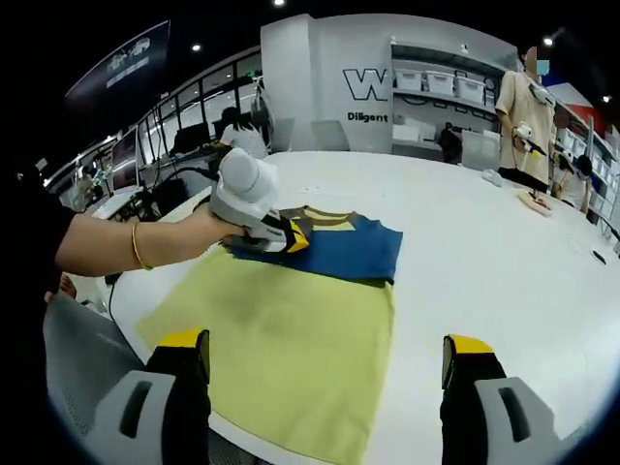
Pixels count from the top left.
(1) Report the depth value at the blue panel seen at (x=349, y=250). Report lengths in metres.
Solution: 0.351 m
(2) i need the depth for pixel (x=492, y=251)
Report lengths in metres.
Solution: 0.317 m
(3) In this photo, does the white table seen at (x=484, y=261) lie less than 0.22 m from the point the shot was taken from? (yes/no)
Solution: no
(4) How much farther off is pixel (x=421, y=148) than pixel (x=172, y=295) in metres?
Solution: 1.448 m
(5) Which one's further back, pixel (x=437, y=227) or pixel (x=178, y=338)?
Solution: pixel (x=437, y=227)
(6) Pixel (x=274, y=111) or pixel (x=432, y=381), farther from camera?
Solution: pixel (x=274, y=111)
